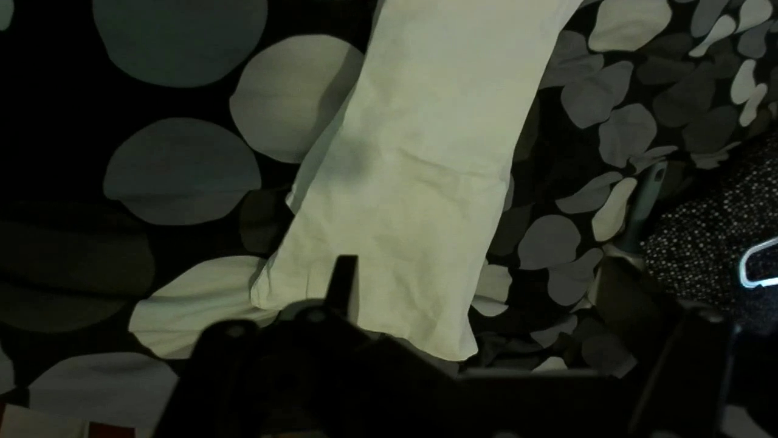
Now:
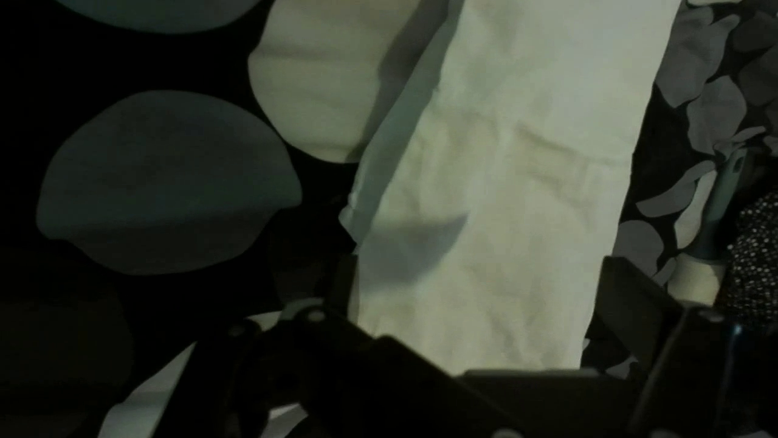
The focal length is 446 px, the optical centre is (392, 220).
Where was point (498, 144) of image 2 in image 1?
[384, 161]
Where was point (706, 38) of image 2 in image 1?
[604, 77]
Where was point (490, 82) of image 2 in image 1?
[377, 123]
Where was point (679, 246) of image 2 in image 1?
[598, 239]
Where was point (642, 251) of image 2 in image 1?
[561, 240]
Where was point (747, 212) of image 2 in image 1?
[668, 215]
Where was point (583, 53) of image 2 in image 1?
[449, 104]
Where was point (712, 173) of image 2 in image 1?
[630, 180]
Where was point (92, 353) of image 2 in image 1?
[130, 267]
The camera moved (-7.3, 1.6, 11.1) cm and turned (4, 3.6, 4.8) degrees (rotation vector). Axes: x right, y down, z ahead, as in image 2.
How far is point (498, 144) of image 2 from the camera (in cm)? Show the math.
In image 1: (384, 161)
Lens distortion: small
Without the rotation = (384, 161) rotated by (-4, -3.6, -4.8) degrees = (352, 194)
Shift in x = 352 - 498 = -146 px
Pixels from centre = 352 - 392 = -40 px
Depth = (focal length · move right - pixels from centre · move ahead) / shift = (446 · (-7.3) - (-40) · 11.1) / (-146) = (-3255.8 - (-444)) / (-146) = -2811.8 / (-146) = 19.3 cm
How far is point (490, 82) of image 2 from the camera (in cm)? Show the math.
In image 1: (377, 123)
Lens distortion: small
Without the rotation = (377, 123) rotated by (-4, -3.6, -4.8) degrees = (343, 158)
Shift in x = 343 - 490 = -147 px
Pixels from centre = 343 - 392 = -49 px
Depth = (focal length · move right - pixels from centre · move ahead) / shift = (446 · (-7.3) - (-49) · 11.1) / (-147) = (-3255.8 - (-543.9)) / (-147) = -2711.9 / (-147) = 18.4 cm
